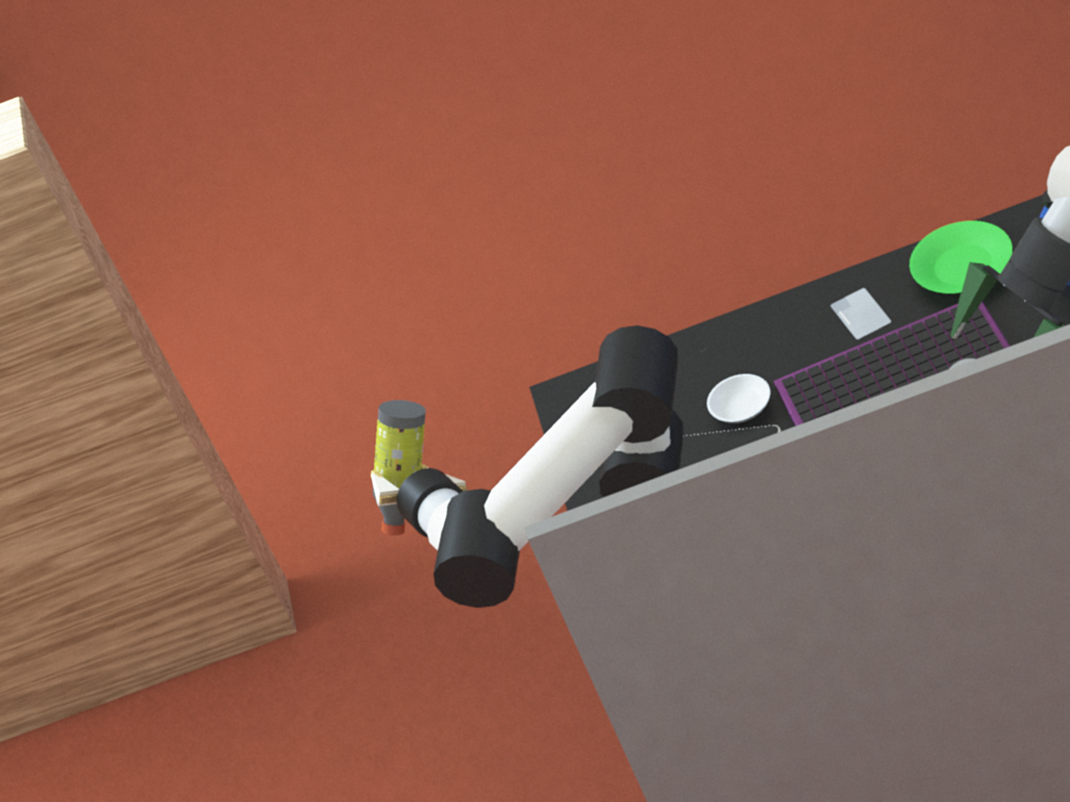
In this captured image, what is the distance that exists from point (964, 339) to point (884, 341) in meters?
0.11

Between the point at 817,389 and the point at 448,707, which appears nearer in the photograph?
the point at 817,389

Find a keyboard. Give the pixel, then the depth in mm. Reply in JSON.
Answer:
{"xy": [888, 364], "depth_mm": 3819}

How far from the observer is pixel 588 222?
17.243ft

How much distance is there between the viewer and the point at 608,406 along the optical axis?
11.386 feet

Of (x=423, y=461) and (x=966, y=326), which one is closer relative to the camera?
(x=966, y=326)

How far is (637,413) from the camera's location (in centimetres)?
347.4

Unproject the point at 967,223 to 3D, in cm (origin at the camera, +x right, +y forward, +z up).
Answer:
(60.1, 396.1, 24.7)

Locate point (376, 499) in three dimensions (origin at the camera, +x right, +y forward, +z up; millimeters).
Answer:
(-204, 3678, -127)

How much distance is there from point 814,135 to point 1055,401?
7.079 ft

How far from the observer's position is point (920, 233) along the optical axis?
496.7 cm

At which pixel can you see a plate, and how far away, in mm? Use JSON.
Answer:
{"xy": [954, 253], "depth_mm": 3949}

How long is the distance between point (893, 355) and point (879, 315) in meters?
0.10

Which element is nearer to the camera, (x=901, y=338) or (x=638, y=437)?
(x=638, y=437)

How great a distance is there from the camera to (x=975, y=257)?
12.894 ft

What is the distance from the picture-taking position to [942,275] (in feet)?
12.88

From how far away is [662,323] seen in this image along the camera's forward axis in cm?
500.4

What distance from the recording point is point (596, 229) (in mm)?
5235

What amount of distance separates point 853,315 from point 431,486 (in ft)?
2.35
